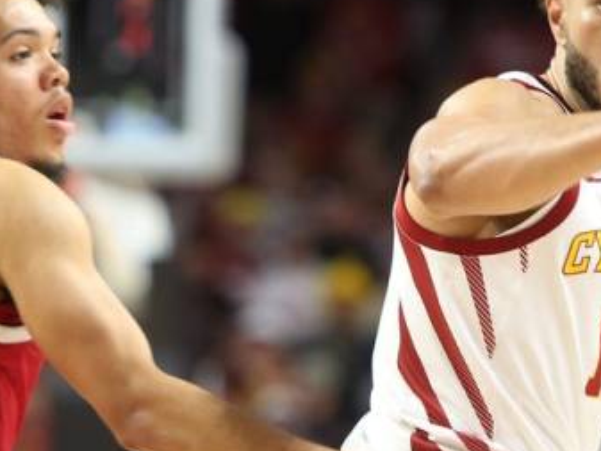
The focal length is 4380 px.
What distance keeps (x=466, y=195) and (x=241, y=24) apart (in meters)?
23.2

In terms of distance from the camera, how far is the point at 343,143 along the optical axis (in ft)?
97.0

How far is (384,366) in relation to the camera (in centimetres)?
954

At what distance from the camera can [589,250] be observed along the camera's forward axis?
362 inches

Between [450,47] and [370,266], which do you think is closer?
[370,266]

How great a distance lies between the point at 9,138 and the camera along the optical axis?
865 centimetres

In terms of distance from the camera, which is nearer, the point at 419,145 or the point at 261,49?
the point at 419,145

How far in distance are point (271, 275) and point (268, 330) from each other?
92 centimetres

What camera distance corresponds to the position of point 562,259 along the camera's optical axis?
9.13 m

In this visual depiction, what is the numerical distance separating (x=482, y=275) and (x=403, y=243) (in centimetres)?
31

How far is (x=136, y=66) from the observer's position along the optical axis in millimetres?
18753

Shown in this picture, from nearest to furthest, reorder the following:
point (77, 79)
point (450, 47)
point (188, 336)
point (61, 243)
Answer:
1. point (61, 243)
2. point (77, 79)
3. point (188, 336)
4. point (450, 47)

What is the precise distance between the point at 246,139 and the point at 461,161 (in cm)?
2161

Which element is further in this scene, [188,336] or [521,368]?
[188,336]

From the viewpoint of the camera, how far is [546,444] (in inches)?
364

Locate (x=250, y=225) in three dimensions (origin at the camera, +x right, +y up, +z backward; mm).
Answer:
(-316, 0, -27744)

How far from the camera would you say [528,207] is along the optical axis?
8.58 meters

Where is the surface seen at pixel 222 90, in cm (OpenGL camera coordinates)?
(-34, 58, -1876)

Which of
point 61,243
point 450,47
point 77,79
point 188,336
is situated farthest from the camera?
point 450,47

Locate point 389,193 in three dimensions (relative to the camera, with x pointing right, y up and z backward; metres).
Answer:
(0.56, 0.20, -27.75)

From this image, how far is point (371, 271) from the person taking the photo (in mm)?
26120

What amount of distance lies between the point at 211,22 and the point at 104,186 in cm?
97

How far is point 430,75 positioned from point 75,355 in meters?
23.0
